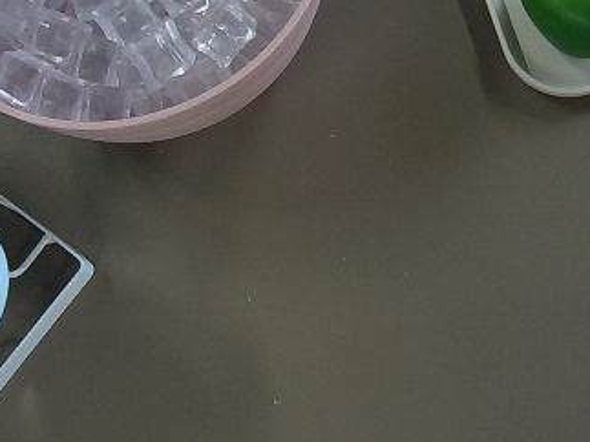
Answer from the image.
Measured point to point, the surface at (90, 57) and the surface at (455, 265) are 0.20 meters apart.
The surface at (320, 152) is at a depth of 0.44 meters.
The camera sees the surface at (406, 408) at a depth of 0.40 meters.
The camera's distance to the surface at (514, 172) comes out to 0.42 meters.
